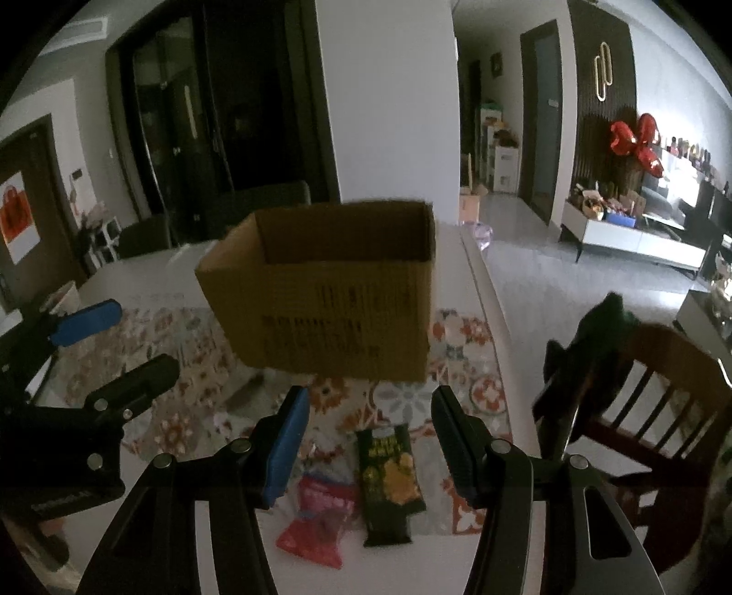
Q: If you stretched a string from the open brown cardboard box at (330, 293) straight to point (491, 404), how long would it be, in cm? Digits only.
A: 20.1
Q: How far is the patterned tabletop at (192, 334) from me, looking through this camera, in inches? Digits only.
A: 15.8
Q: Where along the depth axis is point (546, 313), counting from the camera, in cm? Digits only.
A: 139.1
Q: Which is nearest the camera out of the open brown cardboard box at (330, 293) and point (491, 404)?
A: open brown cardboard box at (330, 293)
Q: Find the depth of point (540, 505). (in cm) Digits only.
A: 17.7
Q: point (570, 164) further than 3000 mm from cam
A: no
